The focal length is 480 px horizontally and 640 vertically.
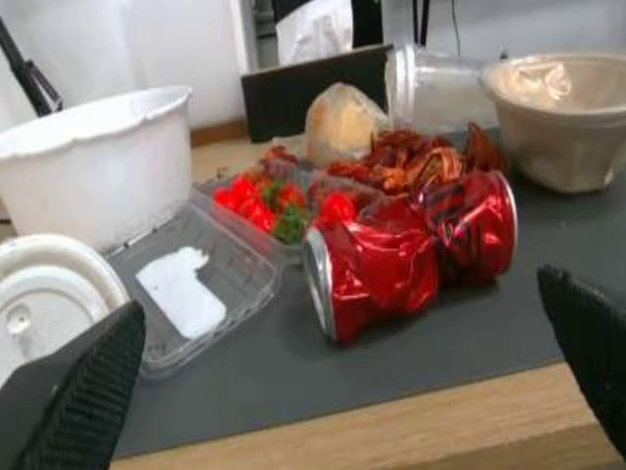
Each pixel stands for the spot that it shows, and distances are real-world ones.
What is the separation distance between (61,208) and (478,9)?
283.5cm

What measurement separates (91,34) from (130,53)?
62mm

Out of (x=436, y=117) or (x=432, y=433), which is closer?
(x=432, y=433)

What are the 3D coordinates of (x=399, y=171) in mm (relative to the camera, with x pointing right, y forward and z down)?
(78, 433, -42)

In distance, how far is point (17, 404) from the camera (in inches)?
3.11

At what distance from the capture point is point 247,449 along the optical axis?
234 mm

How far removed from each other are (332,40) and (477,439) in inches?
23.13

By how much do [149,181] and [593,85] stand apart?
438 mm

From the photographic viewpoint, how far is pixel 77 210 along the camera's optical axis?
17.18 inches

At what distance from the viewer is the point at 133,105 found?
23.73 inches

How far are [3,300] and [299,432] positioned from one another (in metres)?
0.151

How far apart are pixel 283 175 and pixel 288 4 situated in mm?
498

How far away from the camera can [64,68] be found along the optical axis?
748 mm

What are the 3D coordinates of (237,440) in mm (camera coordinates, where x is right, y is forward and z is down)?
(-39, 240, 79)

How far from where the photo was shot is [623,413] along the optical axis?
0.091 metres

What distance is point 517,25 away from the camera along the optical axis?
2.872 meters

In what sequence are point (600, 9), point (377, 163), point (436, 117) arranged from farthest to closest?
point (600, 9)
point (436, 117)
point (377, 163)

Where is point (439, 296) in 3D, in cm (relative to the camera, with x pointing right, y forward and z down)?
(8.2, 31.2, 3.0)

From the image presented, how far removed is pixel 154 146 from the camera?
453 millimetres

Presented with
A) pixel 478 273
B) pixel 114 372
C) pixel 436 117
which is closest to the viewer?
pixel 114 372

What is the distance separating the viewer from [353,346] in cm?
28.5

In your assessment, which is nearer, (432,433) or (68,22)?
(432,433)

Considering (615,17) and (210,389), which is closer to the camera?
(210,389)
